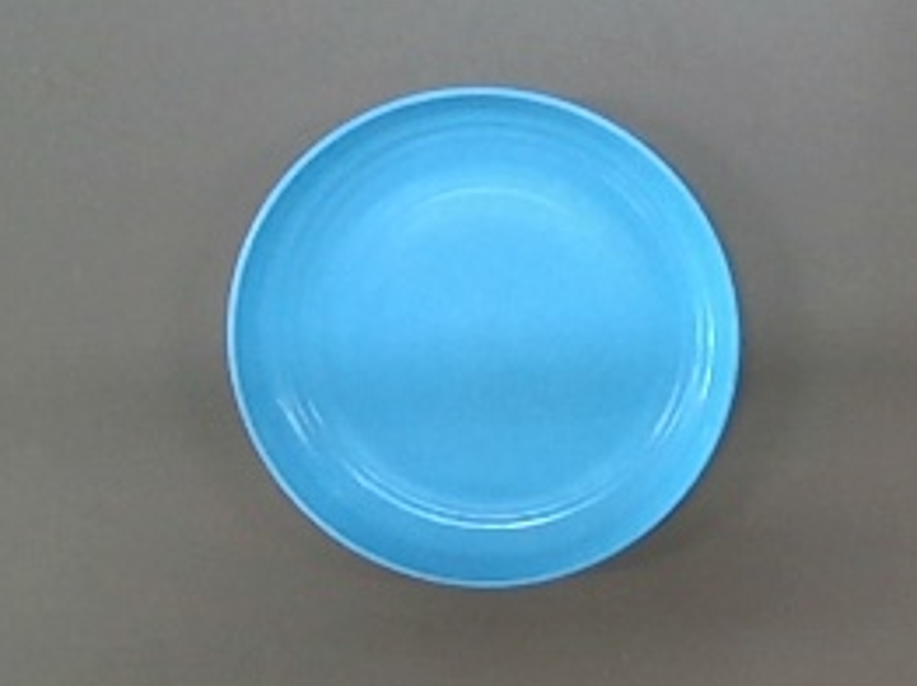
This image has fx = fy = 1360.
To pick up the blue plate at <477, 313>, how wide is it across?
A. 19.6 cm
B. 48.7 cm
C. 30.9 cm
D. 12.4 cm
A.

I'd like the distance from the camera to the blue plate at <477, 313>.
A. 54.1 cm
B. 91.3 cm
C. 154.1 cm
A.

